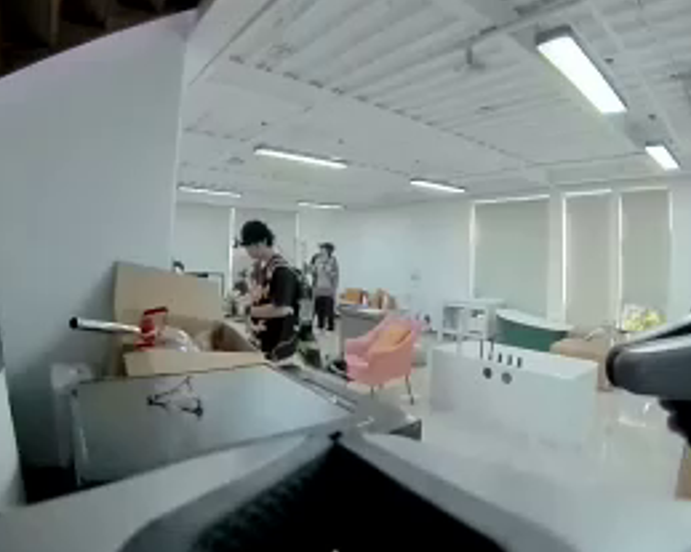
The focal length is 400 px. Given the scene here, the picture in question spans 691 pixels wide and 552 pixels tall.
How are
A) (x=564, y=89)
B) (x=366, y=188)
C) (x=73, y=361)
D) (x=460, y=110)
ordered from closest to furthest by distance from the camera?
(x=73, y=361) < (x=564, y=89) < (x=460, y=110) < (x=366, y=188)

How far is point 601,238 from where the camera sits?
5465 mm

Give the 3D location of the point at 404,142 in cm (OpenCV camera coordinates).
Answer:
(71.3, -159.3, 461.4)

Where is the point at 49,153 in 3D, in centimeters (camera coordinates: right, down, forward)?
(-136.0, -54.8, 152.2)

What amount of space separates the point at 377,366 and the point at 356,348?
16.73 inches

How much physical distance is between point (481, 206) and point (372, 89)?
4.126 m

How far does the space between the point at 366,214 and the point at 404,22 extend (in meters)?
5.277

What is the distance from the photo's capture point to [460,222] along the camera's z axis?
6.797 m

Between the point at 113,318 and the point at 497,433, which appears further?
the point at 497,433

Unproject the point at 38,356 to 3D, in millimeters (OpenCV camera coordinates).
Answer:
(-1427, 400, 1585)

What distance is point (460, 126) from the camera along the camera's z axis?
4.046m

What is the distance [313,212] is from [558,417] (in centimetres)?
532.9

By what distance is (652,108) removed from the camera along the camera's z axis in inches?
116.64

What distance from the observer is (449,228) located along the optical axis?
691.0 centimetres

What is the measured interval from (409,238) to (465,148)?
283.0 cm

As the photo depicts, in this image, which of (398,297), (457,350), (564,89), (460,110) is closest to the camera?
(564,89)

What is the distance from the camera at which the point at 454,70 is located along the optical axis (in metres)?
2.776

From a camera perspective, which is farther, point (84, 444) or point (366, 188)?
point (366, 188)

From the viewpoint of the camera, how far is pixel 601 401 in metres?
3.932

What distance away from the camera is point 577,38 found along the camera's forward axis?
5.225 ft

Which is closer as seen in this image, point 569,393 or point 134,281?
point 134,281

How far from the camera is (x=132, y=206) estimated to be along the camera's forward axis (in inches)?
72.41

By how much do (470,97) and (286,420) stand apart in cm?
327.7
